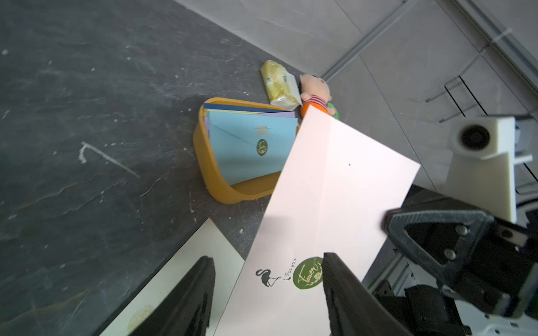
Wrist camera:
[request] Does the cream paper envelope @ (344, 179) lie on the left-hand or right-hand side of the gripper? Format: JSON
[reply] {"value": "right"}
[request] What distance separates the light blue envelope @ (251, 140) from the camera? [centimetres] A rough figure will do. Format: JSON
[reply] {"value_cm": 32}
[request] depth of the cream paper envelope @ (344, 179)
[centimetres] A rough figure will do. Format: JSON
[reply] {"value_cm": 13}
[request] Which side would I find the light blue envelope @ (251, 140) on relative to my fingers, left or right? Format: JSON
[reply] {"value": "left"}
